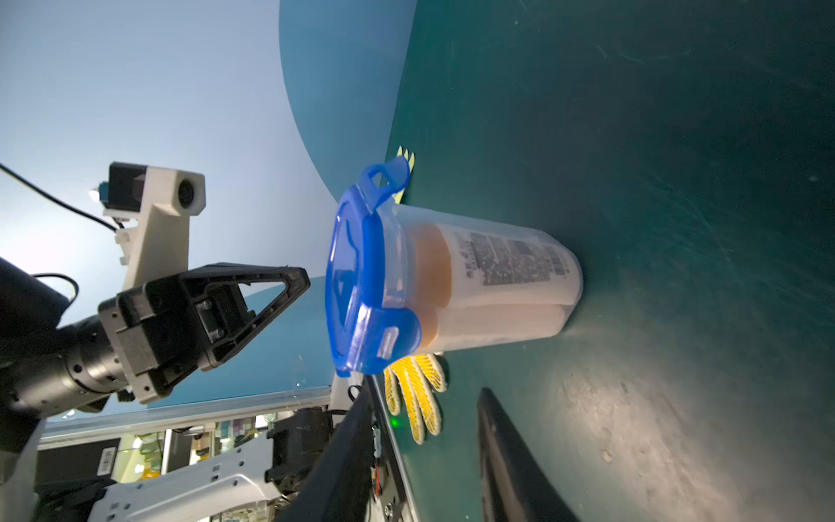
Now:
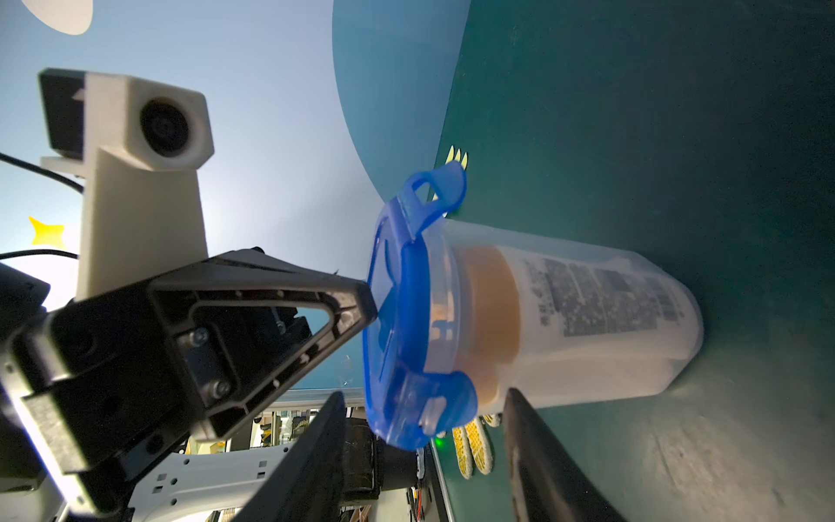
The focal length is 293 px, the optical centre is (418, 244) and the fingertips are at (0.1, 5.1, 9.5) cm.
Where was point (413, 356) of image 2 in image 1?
[373, 298]
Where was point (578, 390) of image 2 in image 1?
[495, 329]
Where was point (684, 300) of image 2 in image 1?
[570, 262]
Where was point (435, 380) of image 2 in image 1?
[390, 312]
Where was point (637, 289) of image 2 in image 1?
[537, 253]
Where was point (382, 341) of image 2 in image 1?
[343, 297]
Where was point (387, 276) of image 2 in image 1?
[349, 245]
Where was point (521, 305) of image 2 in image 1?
[452, 263]
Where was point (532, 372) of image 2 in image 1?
[463, 315]
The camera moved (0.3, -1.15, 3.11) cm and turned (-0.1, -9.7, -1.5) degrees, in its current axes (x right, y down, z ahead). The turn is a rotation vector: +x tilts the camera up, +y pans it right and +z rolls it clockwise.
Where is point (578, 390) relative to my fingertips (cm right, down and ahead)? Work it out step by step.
Match in image 1: (495, 329)
Lens distortion: small
Without the rotation = (495, 329) rotated by (0.1, 9.7, 1.5) degrees = (549, 336)
Shift in y = 336 - 390 = -54 px
Pixels from centre = 336 - 244 = 92 px
Depth = (focal length * move down - pixels from centre * move ahead) / shift = (293 * (-1.15) - 92 * 3.11) / (-54) = (-336.95 - 286.12) / (-54) = -623.07 / (-54) = 11.5 cm
Right of the camera: about 6.3 cm
Down from the camera: about 5.4 cm
Offset = (right, down, depth) - fingertips = (6.3, 5.4, 11.5) - (0.1, 5.1, 9.5) = (6.2, 0.3, 2.0) cm
Between the fingers? no
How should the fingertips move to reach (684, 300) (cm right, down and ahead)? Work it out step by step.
Match in image 1: (570, 262)
Lens distortion: small
Without the rotation = (570, 262) rotated by (0.1, 9.7, 1.5) degrees = (639, 269)
Shift in x = 639 - 684 = -45 px
Pixels from centre = 639 - 418 = 221 px
Depth = (focal length * move right - pixels from centre * move ahead) / shift = (293 * 0.3 - 221 * 3.11) / (-45) = (87.9 - 687.31) / (-45) = -599.41 / (-45) = 13.3 cm
Right of the camera = (x - centre x) * depth / focal length = (684 - 418) * 13.3 / 293 = 12.1 cm
Down from the camera = (y - centre y) * depth / focal length = (300 - 244) * 13.3 / 293 = 2.5 cm
Offset = (right, down, depth) - fingertips = (12.1, 2.5, 13.3) - (0.1, 5.1, 9.5) = (12.0, -2.6, 3.8) cm
Between the fingers? no
